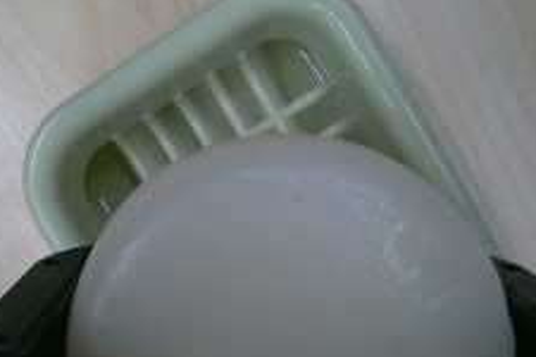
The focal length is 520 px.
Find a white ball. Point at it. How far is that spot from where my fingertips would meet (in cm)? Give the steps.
Where the fingertips would meet: pixel (261, 279), depth ≈ 11.2 cm
White ball: pixel (289, 339), depth ≈ 6.9 cm
Ahead = object depth - fingertip depth = 6.9 - 11.2 = -4.3 cm
Right of the fingertips ≈ 0.0 cm
Down from the fingertips ≈ 0.5 cm
Straight-line distance = sqrt(ahead^2 + right^2 + down^2) = sqrt((-4.3)^2 + 0.0^2 + 0.5^2) = 4.3 cm
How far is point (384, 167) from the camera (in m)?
0.07
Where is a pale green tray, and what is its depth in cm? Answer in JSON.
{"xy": [272, 67], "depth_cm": 12.1}
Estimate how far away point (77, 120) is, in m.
0.11
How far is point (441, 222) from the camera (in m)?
0.07
